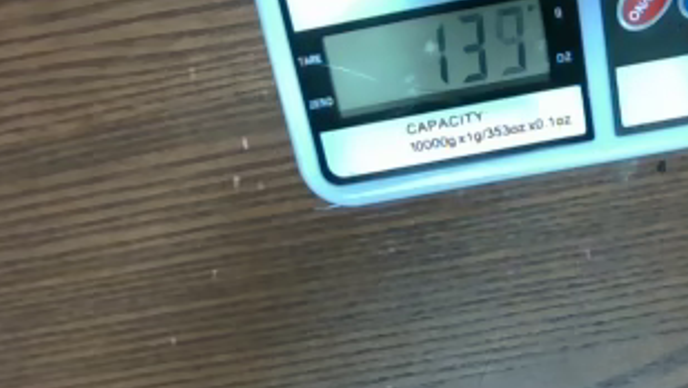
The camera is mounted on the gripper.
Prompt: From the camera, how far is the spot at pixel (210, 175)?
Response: about 20.7 cm

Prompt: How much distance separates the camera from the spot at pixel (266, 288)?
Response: about 21.0 cm

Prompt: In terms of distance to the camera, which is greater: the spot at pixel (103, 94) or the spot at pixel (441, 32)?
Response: the spot at pixel (103, 94)

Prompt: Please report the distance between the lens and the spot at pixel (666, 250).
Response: about 18.9 cm

